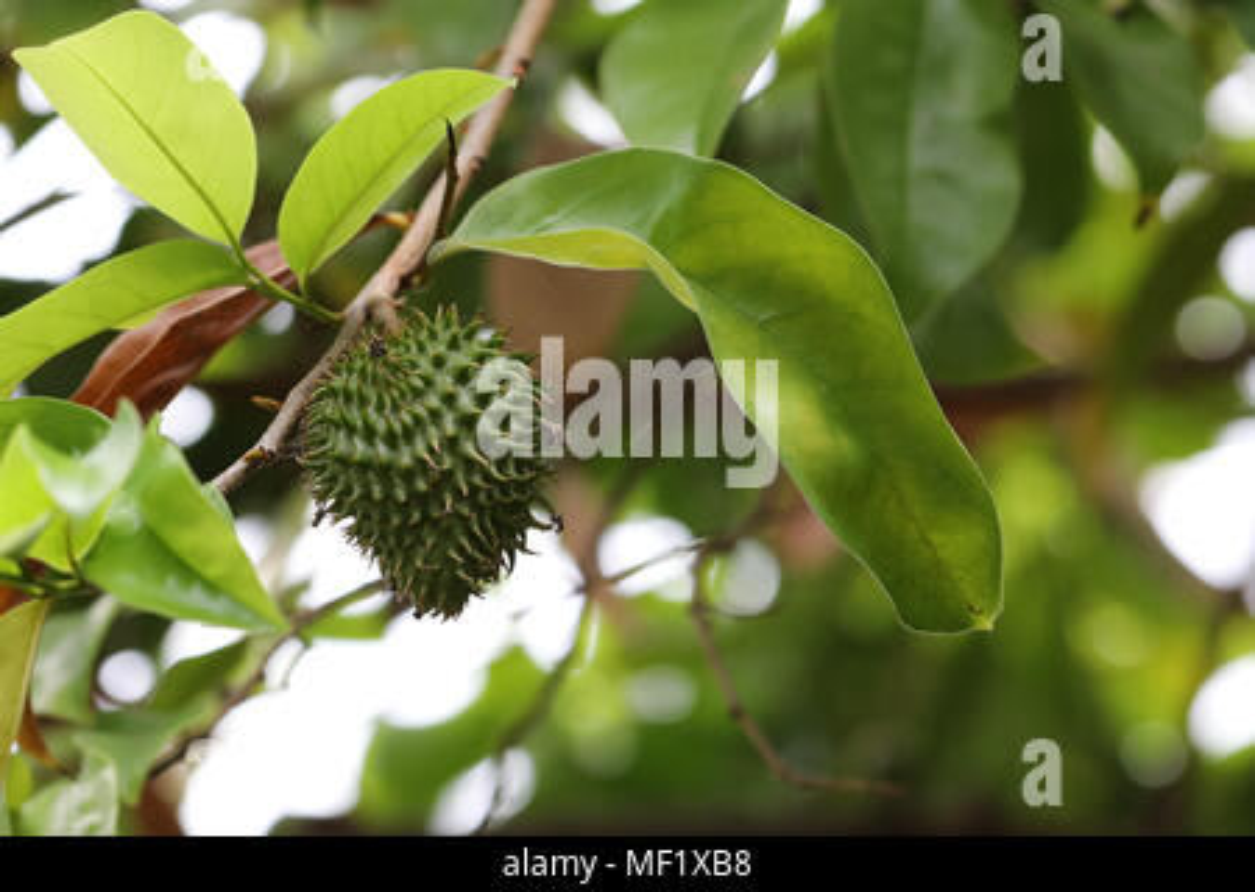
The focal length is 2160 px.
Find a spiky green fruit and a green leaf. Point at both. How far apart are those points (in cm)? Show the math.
Spiky green fruit: pixel (428, 458), depth: about 55.1 cm
Green leaf: pixel (812, 347), depth: about 49.6 cm
Offset across the image: about 9.7 cm
Depth offset = 55.1 - 49.6 = 5.5 cm
Total distance = sqrt(offset across the image^2 + depth offset^2) = sqrt(9.7^2 + 5.5^2) = 11.2 cm
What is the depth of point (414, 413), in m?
0.553
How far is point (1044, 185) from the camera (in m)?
0.756
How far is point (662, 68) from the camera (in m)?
0.594
